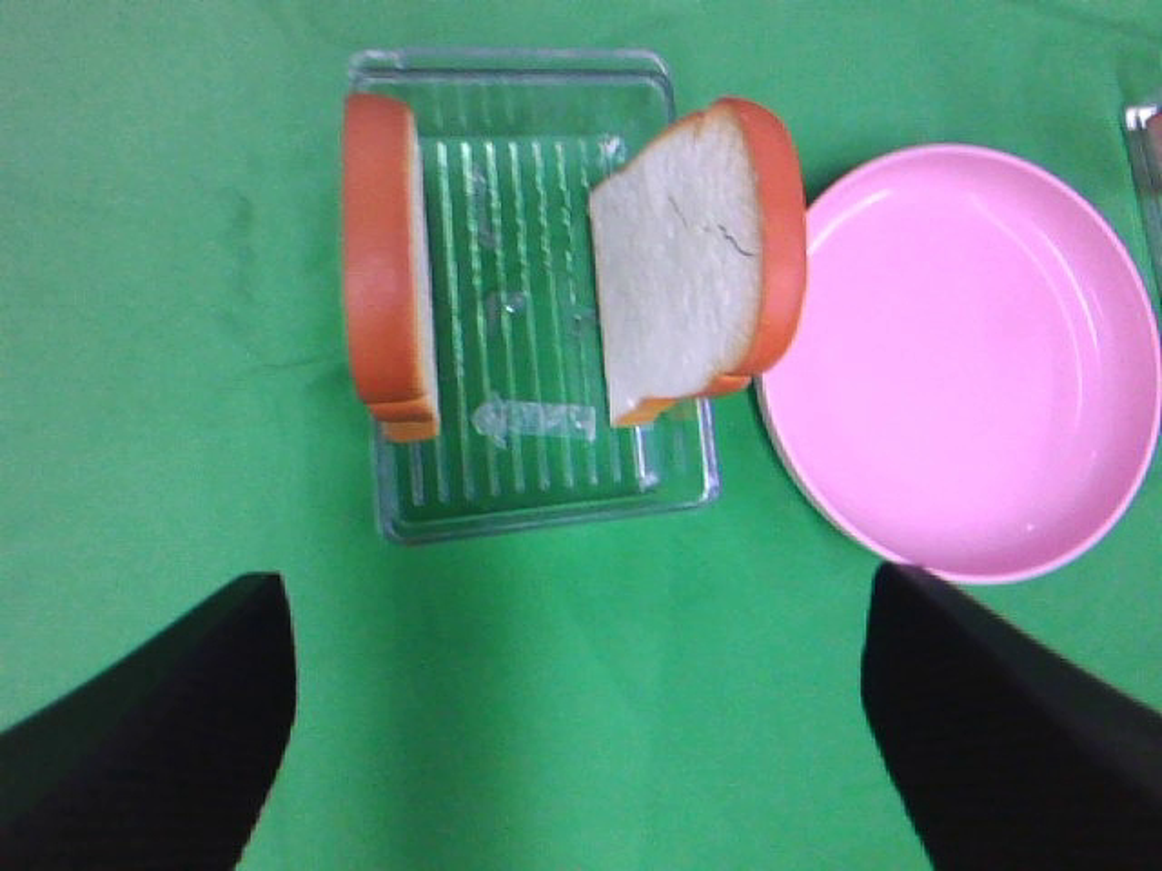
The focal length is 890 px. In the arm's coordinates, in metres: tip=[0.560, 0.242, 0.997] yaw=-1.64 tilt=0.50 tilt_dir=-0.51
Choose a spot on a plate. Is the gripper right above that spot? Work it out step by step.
Plate: at (963, 400)
Spot straight below the gripper: (420, 520)
Error right in the image ≈ 0.260 m
Error up in the image ≈ 0.060 m
Image right, in the arm's axes = (cos(yaw), sin(yaw)) = (cos(-1.64), sin(-1.64)) = (-0.069, -0.998)
Image up, in the arm's axes = (-sin(yaw), cos(yaw)) = (0.998, -0.069)
Move = error right * image right + error up * image up = 0.260 * (-0.069, -0.998) + 0.060 * (0.998, -0.069) = (0.042, -0.264) m
New position = tip + move = (0.560, 0.242) + (0.042, -0.264) = (0.602, -0.022) m
Distance to move = sqrt(0.042^2 + (-0.264)^2) = 0.267 m
Lined up (within 0.02 m)? 0.267 >= 0.02, so no
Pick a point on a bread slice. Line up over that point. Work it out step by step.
Bread slice: at (699, 222)
Spot straight below the gripper: (420, 520)
Error right in the image ≈ 0.087 m
Error up in the image ≈ 0.110 m
Image right, in the arm's axes = (cos(yaw), sin(yaw)) = (cos(-1.64), sin(-1.64)) = (-0.069, -0.998)
Image up, in the arm's axes = (-sin(yaw), cos(yaw)) = (0.998, -0.069)
Move = error right * image right + error up * image up = 0.087 * (-0.069, -0.998) + 0.110 * (0.998, -0.069) = (0.104, -0.094) m
New position = tip + move = (0.560, 0.242) + (0.104, -0.094) = (0.664, 0.148) m
Distance to move = sqrt(0.104^2 + (-0.094)^2) = 0.140 m
Lined up before the move (within 0.02 m)? 0.140 >= 0.02, so no
